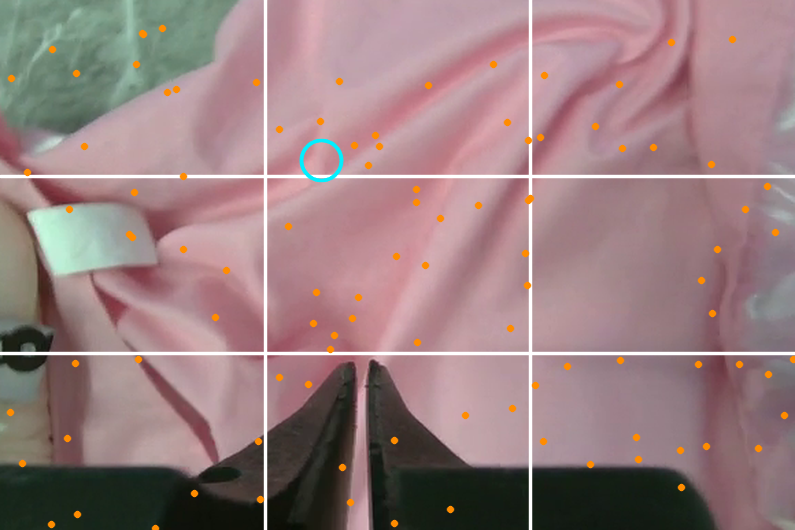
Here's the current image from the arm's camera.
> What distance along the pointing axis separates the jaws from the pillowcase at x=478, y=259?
2.7 inches.
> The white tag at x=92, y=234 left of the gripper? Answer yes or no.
Yes.
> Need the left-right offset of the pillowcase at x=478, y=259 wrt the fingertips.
1.7 inches to the right.
